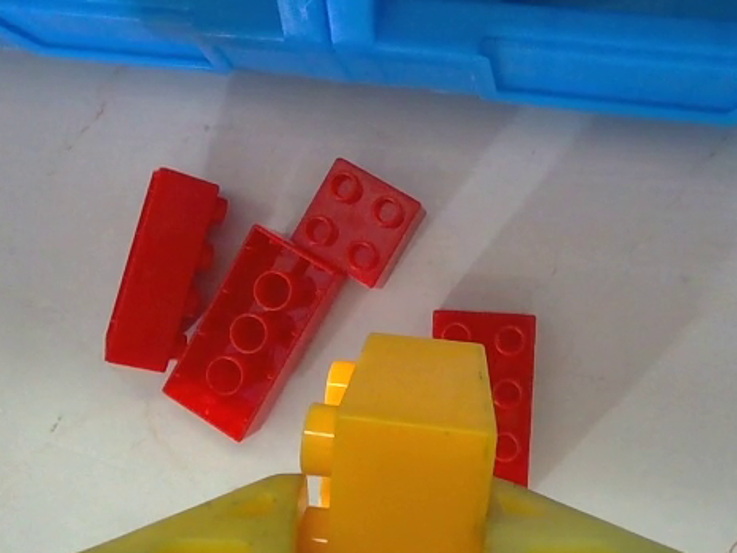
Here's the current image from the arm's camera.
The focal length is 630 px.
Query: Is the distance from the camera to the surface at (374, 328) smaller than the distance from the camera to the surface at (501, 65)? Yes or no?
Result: No.
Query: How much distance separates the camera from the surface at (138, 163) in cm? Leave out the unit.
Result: 23.3
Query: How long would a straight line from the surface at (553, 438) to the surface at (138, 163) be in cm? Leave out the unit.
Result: 17.8
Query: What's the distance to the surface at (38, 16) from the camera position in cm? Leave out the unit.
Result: 18.6
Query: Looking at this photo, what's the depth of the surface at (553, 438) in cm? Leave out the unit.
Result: 20.4
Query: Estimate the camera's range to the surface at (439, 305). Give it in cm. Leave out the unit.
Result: 21.2
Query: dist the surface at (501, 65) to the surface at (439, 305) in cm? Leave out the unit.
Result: 8.1
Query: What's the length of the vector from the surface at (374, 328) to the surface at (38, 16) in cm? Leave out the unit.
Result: 14.1
